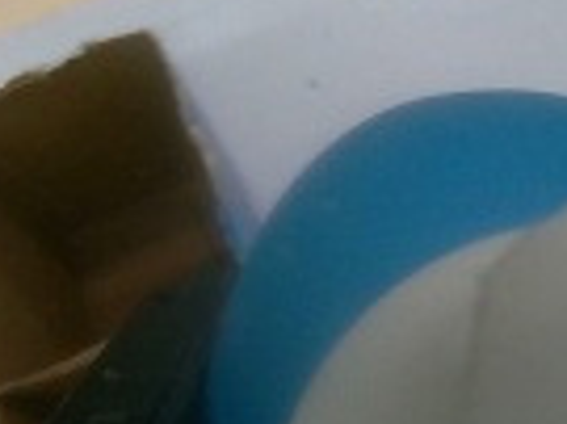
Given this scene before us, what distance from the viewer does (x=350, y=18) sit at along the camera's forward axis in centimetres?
50.5

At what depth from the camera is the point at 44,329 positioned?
1.305 feet

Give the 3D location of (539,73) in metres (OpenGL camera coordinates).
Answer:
(0.138, 0.074, -0.482)

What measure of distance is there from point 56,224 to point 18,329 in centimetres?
11.2

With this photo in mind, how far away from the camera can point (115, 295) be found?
481 millimetres

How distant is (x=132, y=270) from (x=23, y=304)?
0.100m

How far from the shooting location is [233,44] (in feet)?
1.687

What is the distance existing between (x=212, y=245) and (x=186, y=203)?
2.6cm

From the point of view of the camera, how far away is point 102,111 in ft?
1.249

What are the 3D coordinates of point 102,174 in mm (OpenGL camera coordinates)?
(-83, 17, -441)

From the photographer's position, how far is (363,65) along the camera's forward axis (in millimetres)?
498

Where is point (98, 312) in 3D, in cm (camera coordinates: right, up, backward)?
(-9.2, -5.2, -47.6)

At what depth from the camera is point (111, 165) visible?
0.437 m

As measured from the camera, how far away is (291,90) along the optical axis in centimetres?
50.2

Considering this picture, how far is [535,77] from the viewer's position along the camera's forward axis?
0.482m
